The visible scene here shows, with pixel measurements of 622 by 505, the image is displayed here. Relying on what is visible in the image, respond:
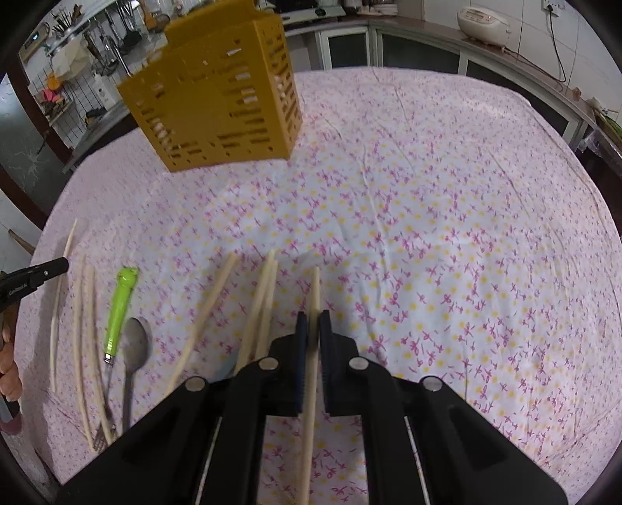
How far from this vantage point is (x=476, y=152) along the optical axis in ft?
0.59

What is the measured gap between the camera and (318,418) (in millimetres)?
108

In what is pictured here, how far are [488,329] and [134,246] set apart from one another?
296mm

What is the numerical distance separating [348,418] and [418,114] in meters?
0.29

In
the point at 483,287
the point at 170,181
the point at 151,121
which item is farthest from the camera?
the point at 170,181

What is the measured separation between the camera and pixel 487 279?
0.13 metres

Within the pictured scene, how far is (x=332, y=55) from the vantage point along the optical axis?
0.84 metres

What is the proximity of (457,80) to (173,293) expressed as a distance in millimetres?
493

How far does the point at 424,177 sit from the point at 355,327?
13.1 cm

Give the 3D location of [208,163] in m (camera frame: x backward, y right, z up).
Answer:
(-0.219, -0.108, 0.095)

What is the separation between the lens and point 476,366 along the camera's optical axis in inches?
4.10

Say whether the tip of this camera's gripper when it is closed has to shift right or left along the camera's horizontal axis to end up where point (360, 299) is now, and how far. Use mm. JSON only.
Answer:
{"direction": "right", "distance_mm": 28}

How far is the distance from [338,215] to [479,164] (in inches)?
5.92

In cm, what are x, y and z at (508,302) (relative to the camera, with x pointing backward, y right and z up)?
(-11.6, 13.0, -3.1)

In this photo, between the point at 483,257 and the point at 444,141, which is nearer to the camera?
the point at 483,257

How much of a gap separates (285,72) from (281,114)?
5.0 centimetres

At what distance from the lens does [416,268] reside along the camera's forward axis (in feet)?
0.46

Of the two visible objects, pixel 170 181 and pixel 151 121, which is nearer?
pixel 151 121

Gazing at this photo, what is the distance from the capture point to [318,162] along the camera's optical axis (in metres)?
0.20

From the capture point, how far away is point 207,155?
0.689 feet

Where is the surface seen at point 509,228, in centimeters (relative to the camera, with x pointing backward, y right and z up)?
(-13.9, 15.4, 2.1)

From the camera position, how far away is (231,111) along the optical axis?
16.5 centimetres

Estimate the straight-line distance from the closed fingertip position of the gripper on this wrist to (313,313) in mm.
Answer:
7

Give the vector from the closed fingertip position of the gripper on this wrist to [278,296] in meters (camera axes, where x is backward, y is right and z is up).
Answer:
(-0.016, -0.022, 0.011)

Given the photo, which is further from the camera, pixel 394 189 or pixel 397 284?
pixel 394 189

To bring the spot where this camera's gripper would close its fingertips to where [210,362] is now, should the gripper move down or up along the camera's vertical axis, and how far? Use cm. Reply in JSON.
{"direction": "down", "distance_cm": 3.1}

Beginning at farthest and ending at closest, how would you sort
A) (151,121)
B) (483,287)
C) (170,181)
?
(170,181)
(151,121)
(483,287)
